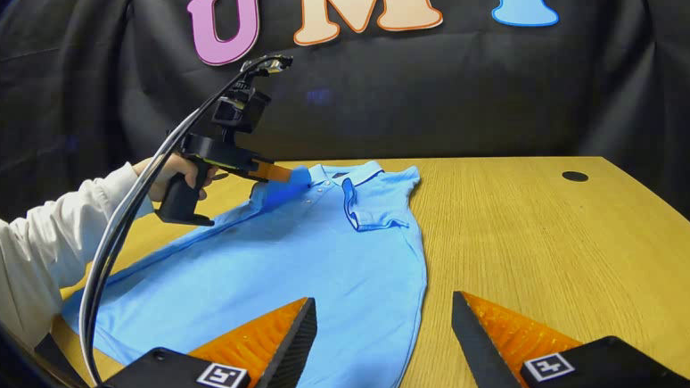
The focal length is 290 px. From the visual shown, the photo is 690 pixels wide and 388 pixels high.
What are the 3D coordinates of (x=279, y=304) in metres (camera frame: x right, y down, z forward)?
(-0.069, 0.127, 0.266)

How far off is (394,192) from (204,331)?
14.09 inches

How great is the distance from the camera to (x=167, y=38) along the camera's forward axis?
0.673m

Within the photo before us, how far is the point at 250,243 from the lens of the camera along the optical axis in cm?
38.2

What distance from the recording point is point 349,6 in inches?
21.58

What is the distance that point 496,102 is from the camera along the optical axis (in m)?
0.553

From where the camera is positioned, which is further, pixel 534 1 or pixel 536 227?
pixel 534 1

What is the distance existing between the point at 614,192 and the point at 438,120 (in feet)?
1.412

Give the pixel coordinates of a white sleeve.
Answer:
[31, 242]

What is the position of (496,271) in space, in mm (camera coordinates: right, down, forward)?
(153, 94, 254)

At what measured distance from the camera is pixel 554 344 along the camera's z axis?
7.1 cm

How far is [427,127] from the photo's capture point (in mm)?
635

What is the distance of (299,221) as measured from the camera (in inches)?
16.80

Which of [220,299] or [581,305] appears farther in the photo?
[220,299]

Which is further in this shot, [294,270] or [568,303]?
[294,270]

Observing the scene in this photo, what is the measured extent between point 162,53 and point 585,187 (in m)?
1.215

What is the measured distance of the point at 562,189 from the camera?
15.10 inches

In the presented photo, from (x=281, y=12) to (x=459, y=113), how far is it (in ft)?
1.782
